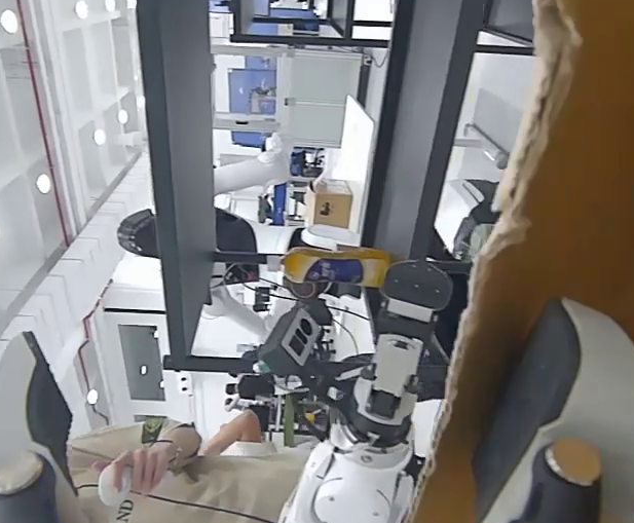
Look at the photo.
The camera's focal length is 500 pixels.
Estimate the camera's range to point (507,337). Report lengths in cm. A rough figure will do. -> 11
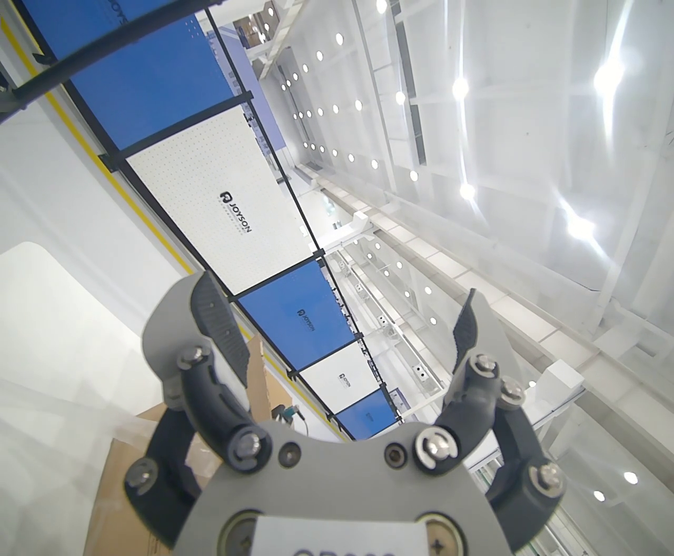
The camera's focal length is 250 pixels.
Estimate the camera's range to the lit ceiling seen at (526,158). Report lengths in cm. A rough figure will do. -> 462
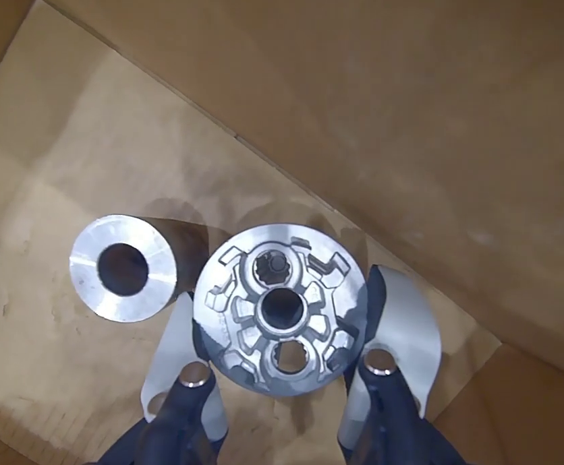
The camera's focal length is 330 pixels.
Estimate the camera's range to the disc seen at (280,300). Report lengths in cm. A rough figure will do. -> 10
